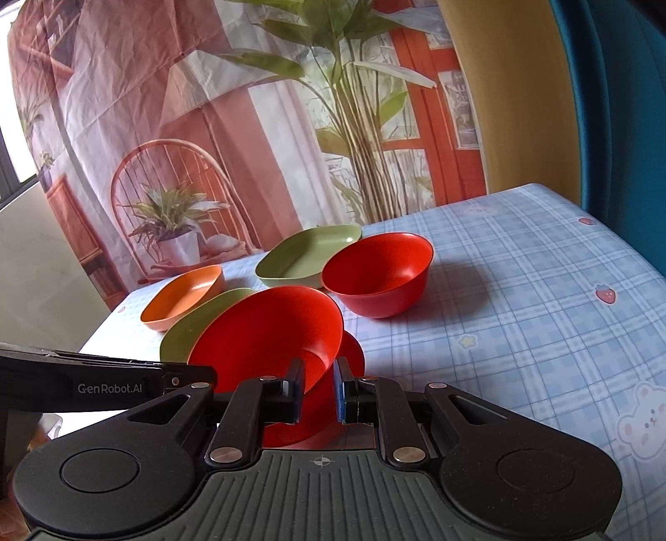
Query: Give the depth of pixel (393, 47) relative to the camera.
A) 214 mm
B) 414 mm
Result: B
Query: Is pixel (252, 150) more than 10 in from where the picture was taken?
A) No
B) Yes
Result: B
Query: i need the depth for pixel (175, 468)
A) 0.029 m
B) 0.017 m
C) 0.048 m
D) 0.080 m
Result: C
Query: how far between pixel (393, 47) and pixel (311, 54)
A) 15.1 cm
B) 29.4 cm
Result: A
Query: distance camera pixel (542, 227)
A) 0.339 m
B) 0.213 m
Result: A
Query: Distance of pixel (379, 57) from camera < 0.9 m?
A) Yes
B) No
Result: A
